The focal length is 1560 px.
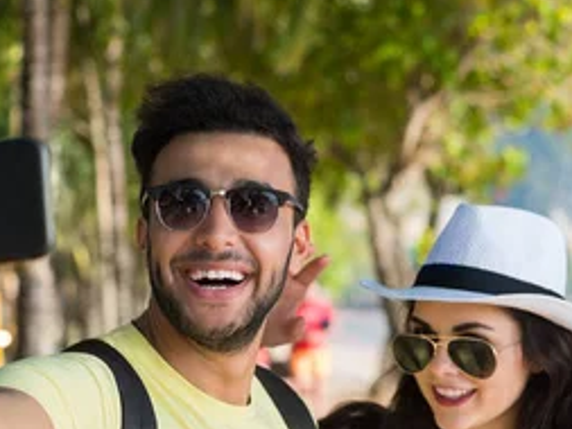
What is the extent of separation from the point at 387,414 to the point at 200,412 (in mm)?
744

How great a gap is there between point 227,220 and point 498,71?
710 inches

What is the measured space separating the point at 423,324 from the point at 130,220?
102 feet

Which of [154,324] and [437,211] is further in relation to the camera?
[437,211]

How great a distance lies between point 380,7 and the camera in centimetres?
2000

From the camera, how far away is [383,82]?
2107 centimetres

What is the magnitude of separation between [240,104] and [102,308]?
2403cm

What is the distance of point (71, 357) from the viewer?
246 cm

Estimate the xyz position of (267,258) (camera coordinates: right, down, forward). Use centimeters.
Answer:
(-3, 7, 263)

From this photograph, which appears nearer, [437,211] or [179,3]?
[179,3]

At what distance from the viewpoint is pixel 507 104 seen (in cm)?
2116

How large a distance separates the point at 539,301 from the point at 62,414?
107 cm

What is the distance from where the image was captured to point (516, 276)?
3066 mm

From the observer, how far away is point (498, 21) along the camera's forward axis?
19.1 metres

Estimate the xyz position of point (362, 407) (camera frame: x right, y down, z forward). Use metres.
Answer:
(0.16, 0.41, 3.32)

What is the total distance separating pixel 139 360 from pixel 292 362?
13640 mm

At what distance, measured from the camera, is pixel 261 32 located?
1998 centimetres

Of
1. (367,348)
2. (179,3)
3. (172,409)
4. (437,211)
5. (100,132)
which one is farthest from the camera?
(367,348)

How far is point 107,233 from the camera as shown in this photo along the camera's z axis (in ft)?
80.0

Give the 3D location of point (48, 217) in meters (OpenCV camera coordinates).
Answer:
(-0.26, 0.00, 1.73)

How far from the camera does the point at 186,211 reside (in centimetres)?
263

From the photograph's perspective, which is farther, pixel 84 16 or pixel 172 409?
pixel 84 16

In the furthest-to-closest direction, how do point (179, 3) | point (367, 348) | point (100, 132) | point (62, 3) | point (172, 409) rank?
point (367, 348) > point (100, 132) > point (62, 3) > point (179, 3) > point (172, 409)
